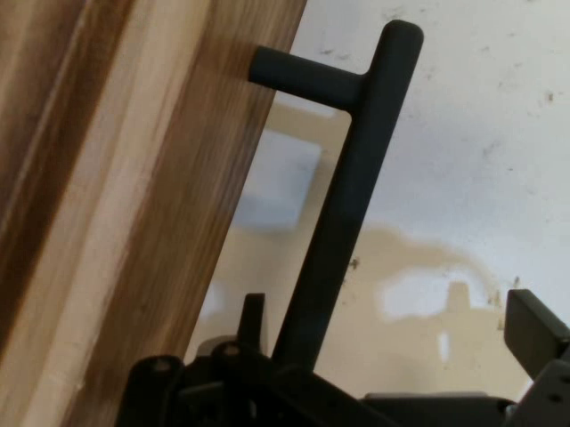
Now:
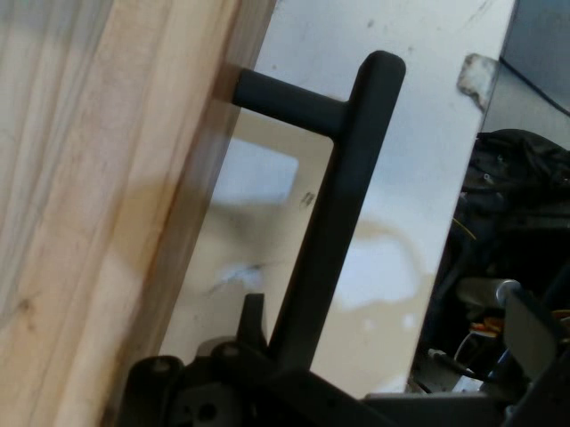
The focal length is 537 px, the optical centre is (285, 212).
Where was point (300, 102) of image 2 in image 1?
moved
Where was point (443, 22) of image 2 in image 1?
out of view
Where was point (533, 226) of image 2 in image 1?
out of view
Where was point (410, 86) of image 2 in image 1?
out of view
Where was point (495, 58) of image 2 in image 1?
out of view
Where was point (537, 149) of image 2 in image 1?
out of view
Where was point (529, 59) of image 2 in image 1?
out of view
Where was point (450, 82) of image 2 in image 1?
out of view
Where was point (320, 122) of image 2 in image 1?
moved
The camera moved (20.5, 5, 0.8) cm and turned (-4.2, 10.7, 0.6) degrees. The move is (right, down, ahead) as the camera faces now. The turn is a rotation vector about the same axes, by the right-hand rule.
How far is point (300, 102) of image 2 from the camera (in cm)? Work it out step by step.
In image 1: it moved, so can't triangulate
Depth ≈ 17.5 cm
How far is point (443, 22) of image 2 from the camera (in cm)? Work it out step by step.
In image 1: out of view, so can't triangulate
Depth ≈ 26.6 cm
